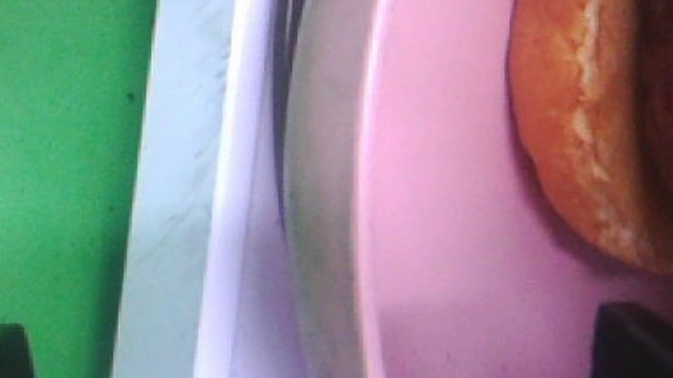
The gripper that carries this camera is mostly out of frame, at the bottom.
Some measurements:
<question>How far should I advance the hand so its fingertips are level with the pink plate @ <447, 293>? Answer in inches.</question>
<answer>2.4 in</answer>
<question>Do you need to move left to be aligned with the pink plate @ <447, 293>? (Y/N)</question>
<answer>N</answer>
